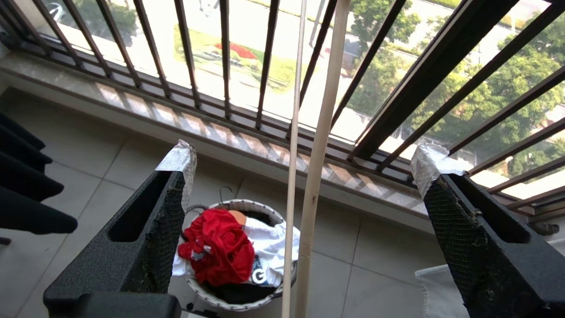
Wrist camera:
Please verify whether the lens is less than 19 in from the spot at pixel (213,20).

no

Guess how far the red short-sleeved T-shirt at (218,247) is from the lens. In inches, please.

33.6 in

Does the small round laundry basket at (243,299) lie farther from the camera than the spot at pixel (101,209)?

no

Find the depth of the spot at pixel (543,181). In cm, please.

101.0 cm

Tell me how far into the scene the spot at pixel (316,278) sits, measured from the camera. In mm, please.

1288 mm

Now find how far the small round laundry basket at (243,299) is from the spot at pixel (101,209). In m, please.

0.792 m

